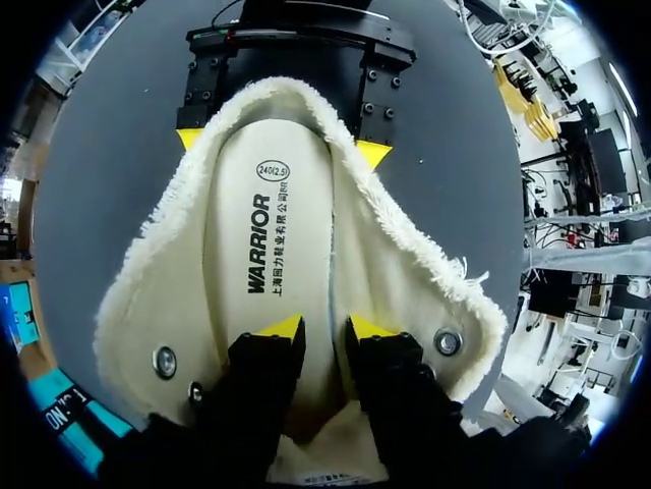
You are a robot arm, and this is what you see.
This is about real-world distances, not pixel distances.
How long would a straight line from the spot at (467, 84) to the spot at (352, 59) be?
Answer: around 148 millimeters
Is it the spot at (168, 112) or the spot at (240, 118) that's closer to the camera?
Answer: the spot at (240, 118)
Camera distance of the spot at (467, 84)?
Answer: around 163 millimeters
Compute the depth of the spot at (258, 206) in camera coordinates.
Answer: around 107 millimeters
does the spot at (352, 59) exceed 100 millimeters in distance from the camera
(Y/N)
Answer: Y
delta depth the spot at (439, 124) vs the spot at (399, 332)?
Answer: around 67 millimeters
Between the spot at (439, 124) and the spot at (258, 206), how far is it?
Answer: around 166 millimeters
